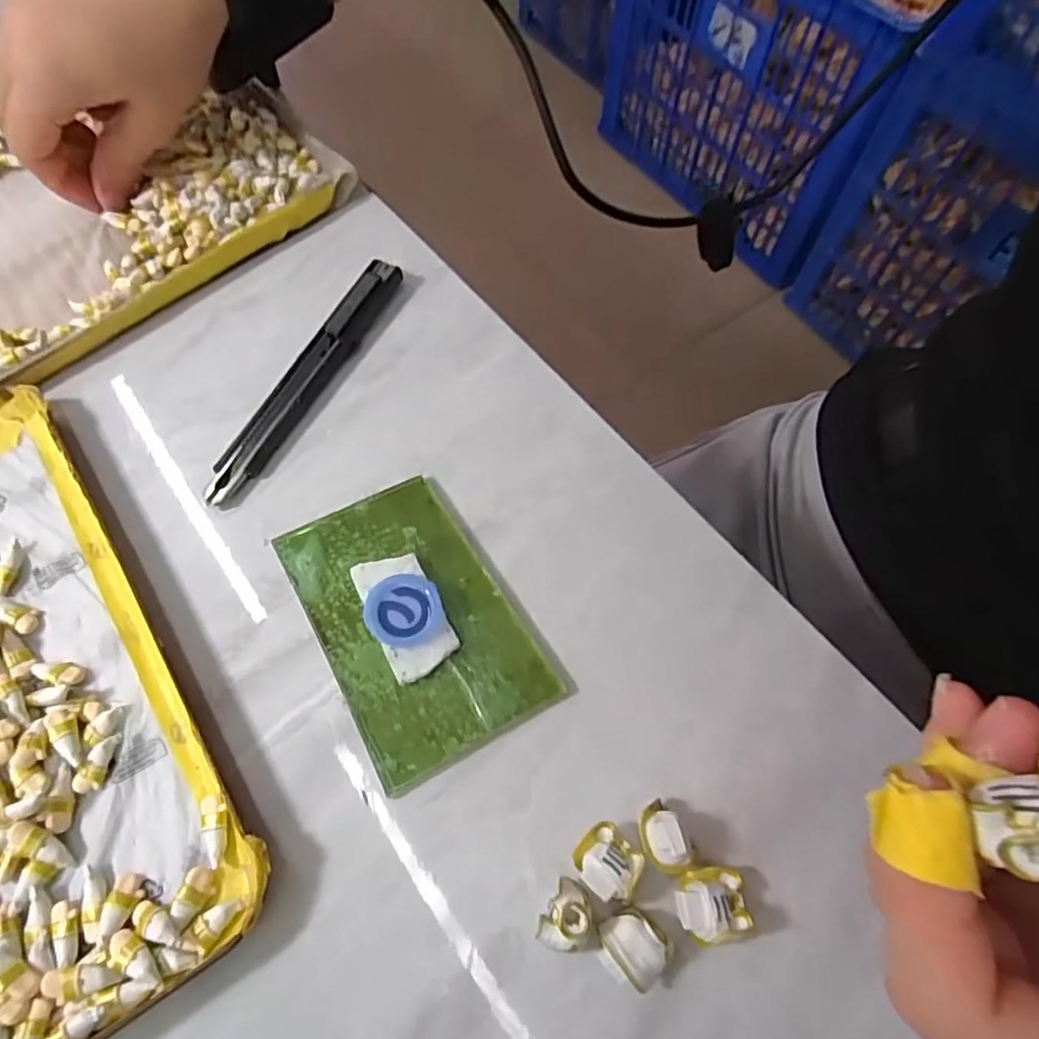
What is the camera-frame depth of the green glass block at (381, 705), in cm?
22.2
